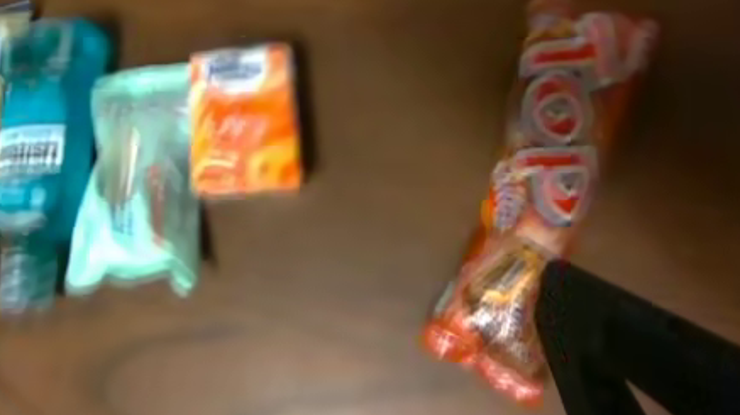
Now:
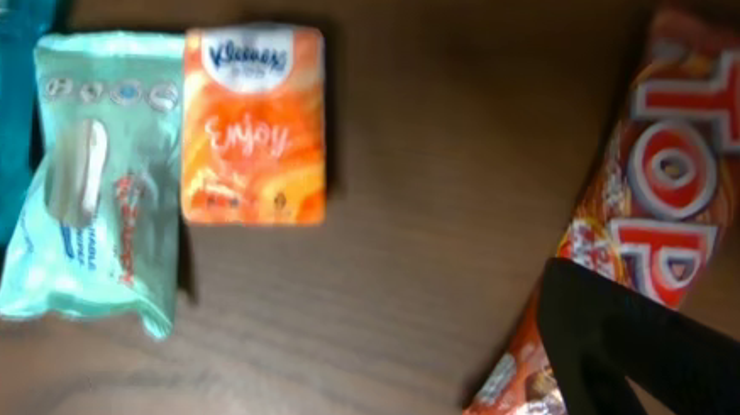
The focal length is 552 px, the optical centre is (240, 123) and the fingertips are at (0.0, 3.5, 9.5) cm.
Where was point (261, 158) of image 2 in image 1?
[248, 138]
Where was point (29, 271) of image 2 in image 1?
[89, 246]
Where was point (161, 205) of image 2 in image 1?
[184, 190]
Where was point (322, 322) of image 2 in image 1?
[313, 269]
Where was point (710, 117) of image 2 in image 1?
[580, 65]
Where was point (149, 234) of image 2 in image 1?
[175, 210]
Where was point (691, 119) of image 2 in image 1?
[566, 68]
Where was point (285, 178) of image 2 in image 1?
[266, 150]
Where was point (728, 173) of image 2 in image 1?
[601, 104]
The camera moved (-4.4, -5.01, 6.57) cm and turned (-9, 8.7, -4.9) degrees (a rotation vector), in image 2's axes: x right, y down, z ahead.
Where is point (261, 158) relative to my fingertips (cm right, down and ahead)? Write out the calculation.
In image 1: (248, 138)
Lens distortion: small
With the camera's turn undone = (248, 138) rotated by (9, -8.7, 4.9) degrees = (166, 48)
Parallax in y = 48 − 158 = -110 px
Pixels from centre = 48 − 123 = -75 px
Depth = (focal length × move down − pixels from centre × move ahead) ÷ parallax = (552 × (-5.01) − (-75) × 6.57) ÷ (-110) = (-2765.52 − (-492.75)) ÷ (-110) = -2272.77 ÷ (-110) = 20.7 cm
Right of the camera = (x − centre x) × depth ÷ focal length = (261 − 240) × 20.7 ÷ 552 = 0.8 cm
Down from the camera = (y − centre y) × depth ÷ focal length = (158 − 123) × 20.7 ÷ 552 = 1.3 cm
From the fingertips = (right, down, depth) − fingertips = (0.8, 1.3, 20.7) − (0.0, 3.5, 9.5) = (0.8, -2.2, 11.2) cm
If I closed now, would that point be between the fingertips? no
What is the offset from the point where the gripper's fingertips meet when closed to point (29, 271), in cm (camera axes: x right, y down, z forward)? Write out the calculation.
In image 1: (89, 246)
Lens distortion: small
With the camera's turn undone = (89, 246) rotated by (9, -8.7, 4.9) degrees = (-8, 144)
Parallax in y = 144 − 271 = -127 px
Pixels from centre = 144 − 123 = 21 px
Depth = (focal length × move down − pixels from centre × move ahead) ÷ parallax = (552 × (-5.01) − 21 × 6.57) ÷ (-127) = (-2765.52 − 137.97) ÷ (-127) = -2903.49 ÷ (-127) = 22.9 cm
Right of the camera = (x − centre x) × depth ÷ focal length = (29 − 240) × 22.9 ÷ 552 = -8.8 cm
Down from the camera = (y − centre y) × depth ÷ focal length = (271 − 123) × 22.9 ÷ 552 = 6.1 cm
From the fingertips = (right, down, depth) − fingertips = (-8.8, 6.1, 22.9) − (0.0, 3.5, 9.5) = (-8.8, 2.6, 13.4) cm
If I closed now, would that point be between the fingertips? no
